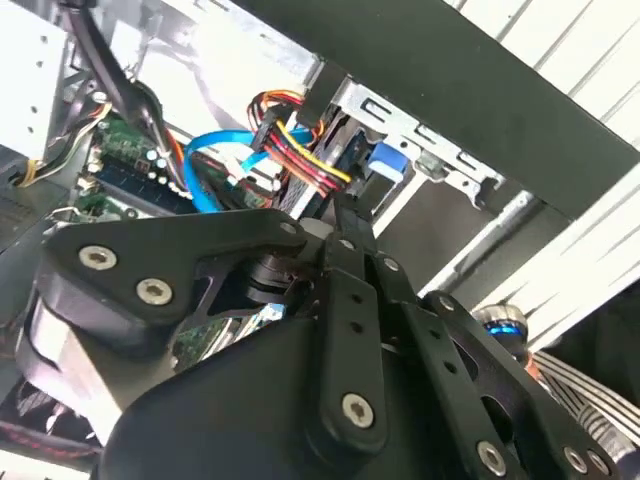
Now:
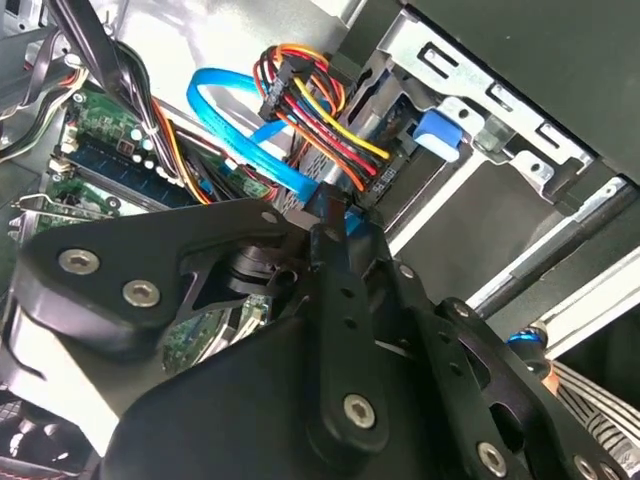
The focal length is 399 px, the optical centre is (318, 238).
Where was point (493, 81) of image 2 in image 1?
[419, 123]
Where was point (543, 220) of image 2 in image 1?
[478, 224]
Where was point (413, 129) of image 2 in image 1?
[368, 157]
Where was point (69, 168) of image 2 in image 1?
[94, 184]
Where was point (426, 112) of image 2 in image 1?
[376, 144]
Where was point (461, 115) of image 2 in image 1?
[402, 146]
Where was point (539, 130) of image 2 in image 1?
[459, 157]
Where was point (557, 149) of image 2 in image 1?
[475, 171]
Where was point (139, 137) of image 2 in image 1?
[154, 157]
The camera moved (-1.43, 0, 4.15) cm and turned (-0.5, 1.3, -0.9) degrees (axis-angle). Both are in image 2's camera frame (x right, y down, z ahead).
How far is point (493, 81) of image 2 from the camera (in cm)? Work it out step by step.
Match in image 1: (419, 123)
Lens distortion: small
Without the rotation = (419, 123) rotated by (0.5, -1.3, 0.9) degrees = (411, 121)
Parallax in x = 411 − 493 = -82 px
Pixels from centre = 411 − 318 = 93 px
Depth = (focal length × move right − pixels from centre × move ahead) / parallax = (399 × (-1.43) − 93 × 4.15) / (-82) = (-570.57 − 385.95) / (-82) = -956.52 / (-82) = 11.7 cm
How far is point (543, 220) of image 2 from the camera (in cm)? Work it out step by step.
Match in image 1: (478, 224)
Lens distortion: small
Without the rotation = (478, 224) rotated by (0.5, -1.3, 0.9) degrees = (468, 223)
Parallax in x = 468 − 543 = -75 px
Pixels from centre = 468 − 318 = 150 px
Depth = (focal length × move right − pixels from centre × move ahead) / parallax = (399 × (-1.43) − 150 × 4.15) / (-75) = (-570.57 − 622.5) / (-75) = -1193.07 / (-75) = 15.9 cm
